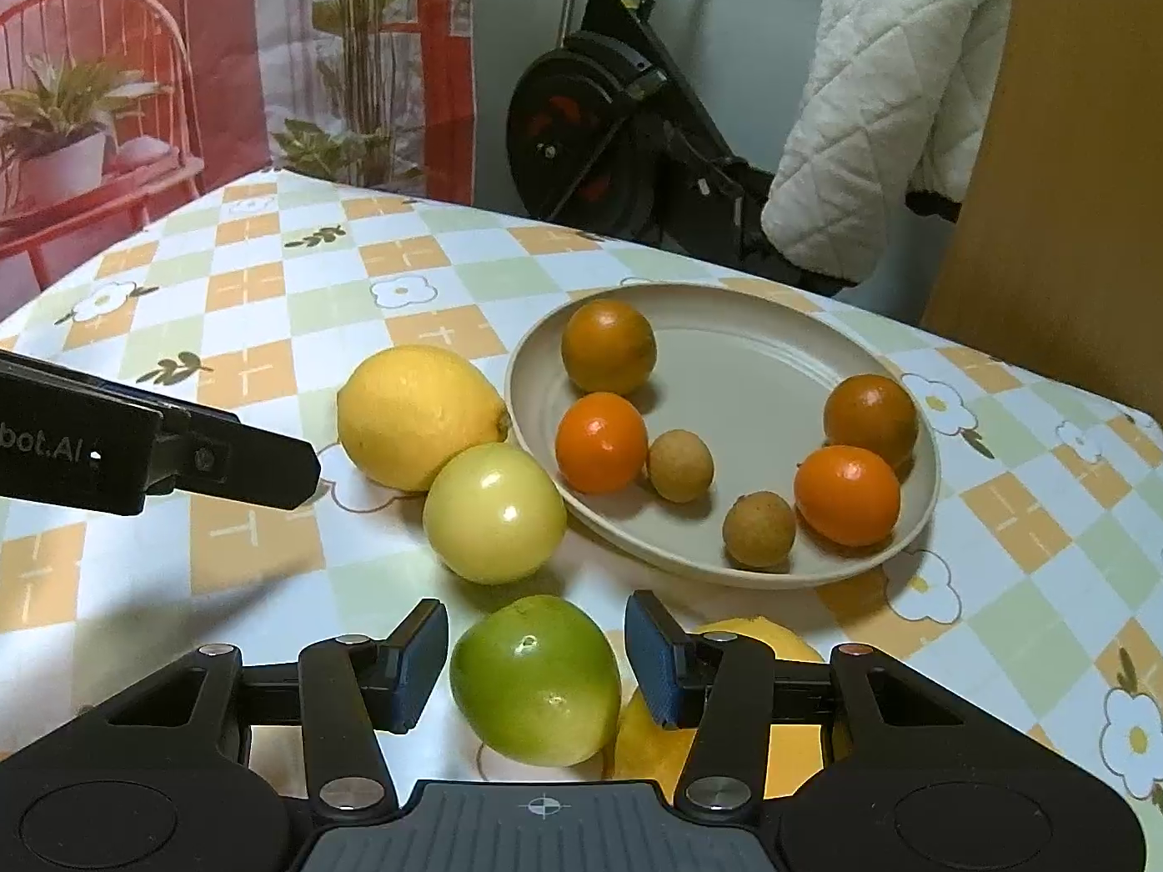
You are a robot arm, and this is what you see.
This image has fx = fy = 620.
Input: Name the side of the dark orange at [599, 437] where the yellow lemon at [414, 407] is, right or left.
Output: Left
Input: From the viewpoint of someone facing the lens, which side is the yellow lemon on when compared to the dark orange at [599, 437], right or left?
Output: Right
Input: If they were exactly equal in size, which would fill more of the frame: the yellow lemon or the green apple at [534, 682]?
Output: The green apple
